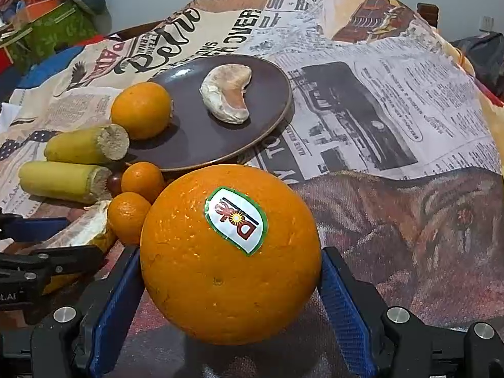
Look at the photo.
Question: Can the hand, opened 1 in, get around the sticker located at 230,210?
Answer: Yep

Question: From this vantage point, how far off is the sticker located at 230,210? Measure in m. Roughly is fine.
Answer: Roughly 0.09 m

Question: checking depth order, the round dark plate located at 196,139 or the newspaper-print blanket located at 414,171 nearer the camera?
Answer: The newspaper-print blanket

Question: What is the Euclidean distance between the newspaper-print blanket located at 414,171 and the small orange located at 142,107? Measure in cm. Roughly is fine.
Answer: Roughly 25 cm

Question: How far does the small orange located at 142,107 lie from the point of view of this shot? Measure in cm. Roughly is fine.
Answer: Roughly 29 cm

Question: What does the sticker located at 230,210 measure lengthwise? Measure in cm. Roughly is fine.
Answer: Roughly 2 cm

